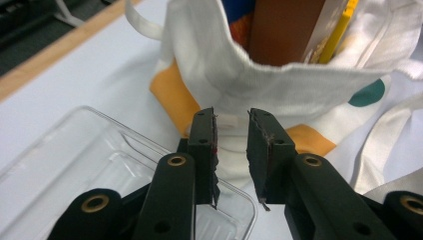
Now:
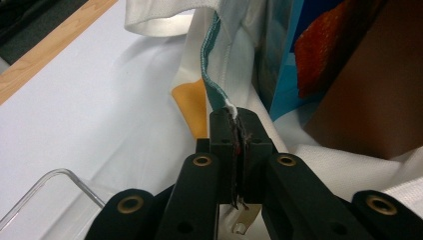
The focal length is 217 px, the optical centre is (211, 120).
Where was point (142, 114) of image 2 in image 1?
[126, 101]
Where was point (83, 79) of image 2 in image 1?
[77, 80]
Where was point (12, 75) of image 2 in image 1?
[9, 81]
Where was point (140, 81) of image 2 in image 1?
[124, 80]
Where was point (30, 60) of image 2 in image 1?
[26, 69]
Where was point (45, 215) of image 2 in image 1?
[48, 173]
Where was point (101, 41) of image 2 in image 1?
[92, 53]
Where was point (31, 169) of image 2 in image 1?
[34, 143]
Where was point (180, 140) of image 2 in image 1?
[155, 116]
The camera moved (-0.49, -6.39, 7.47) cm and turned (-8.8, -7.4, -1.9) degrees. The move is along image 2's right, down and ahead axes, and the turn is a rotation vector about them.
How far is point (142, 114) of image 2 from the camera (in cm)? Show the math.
Same point in image 1: (126, 101)
Lens distortion: small
With the camera's turn undone = (126, 101) rotated by (8.8, 7.4, 1.9) degrees = (156, 66)
Shift in y = 66 − 114 = -48 px
Pixels from centre = 66 − 120 = -54 px
Depth = (focal length × move down − pixels from centre × move ahead) / shift = (217 × (-6.39) − (-54) × 7.47) / (-48) = (-1386.63 − (-403.38)) / (-48) = -983.25 / (-48) = 20.5 cm
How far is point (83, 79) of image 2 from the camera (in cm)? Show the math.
Same point in image 1: (77, 80)
Lens distortion: small
With the camera's turn undone = (77, 80) rotated by (8.8, 7.4, 1.9) degrees = (110, 44)
Shift in y = 44 − 79 = -35 px
Pixels from centre = 44 − 120 = -76 px
Depth = (focal length × move down − pixels from centre × move ahead) / shift = (217 × (-6.39) − (-76) × 7.47) / (-35) = (-1386.63 − (-567.72)) / (-35) = -818.91 / (-35) = 23.4 cm
